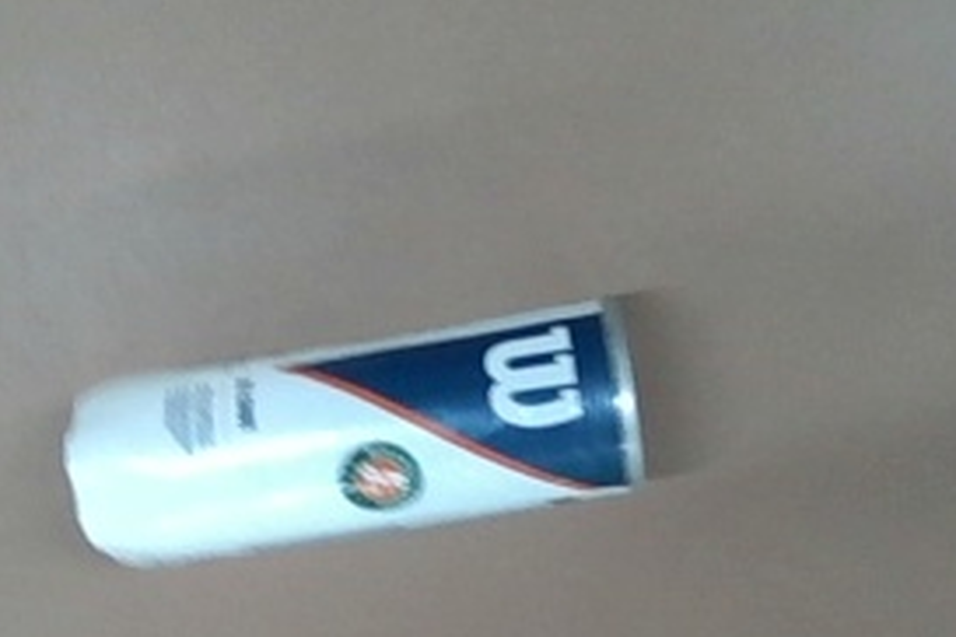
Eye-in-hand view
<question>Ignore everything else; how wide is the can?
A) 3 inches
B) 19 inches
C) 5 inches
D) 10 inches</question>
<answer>A</answer>
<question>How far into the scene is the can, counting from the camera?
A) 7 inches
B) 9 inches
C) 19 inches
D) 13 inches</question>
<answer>C</answer>
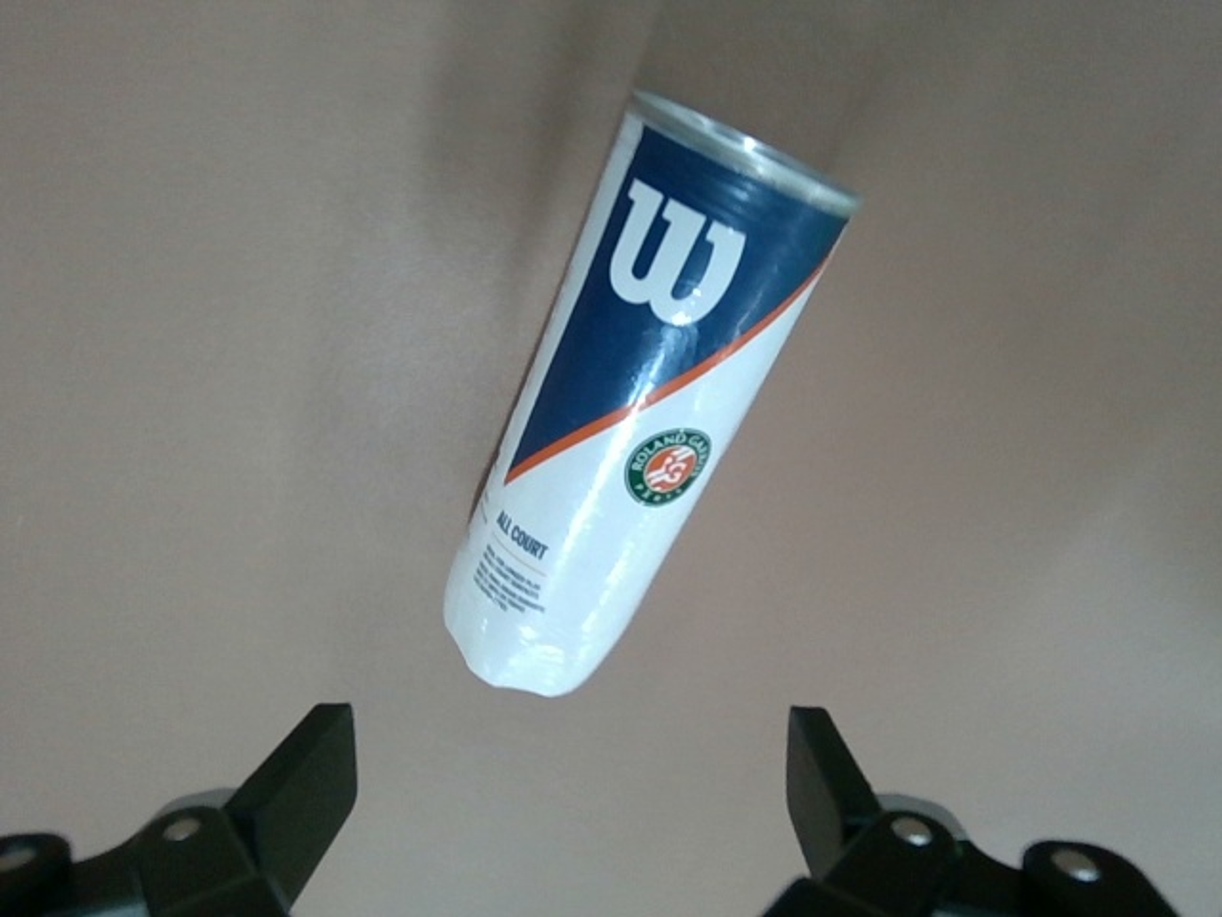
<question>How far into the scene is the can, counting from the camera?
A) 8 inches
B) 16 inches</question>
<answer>A</answer>
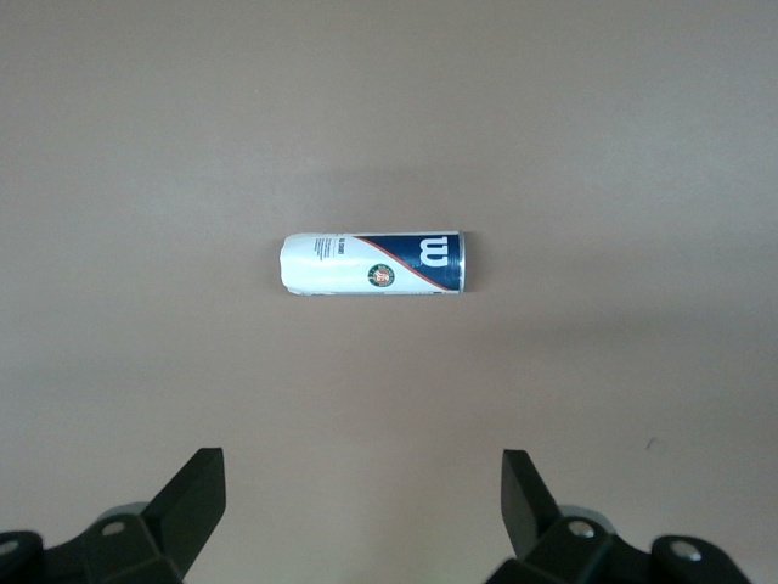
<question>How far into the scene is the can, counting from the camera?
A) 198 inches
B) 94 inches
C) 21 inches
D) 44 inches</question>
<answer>C</answer>
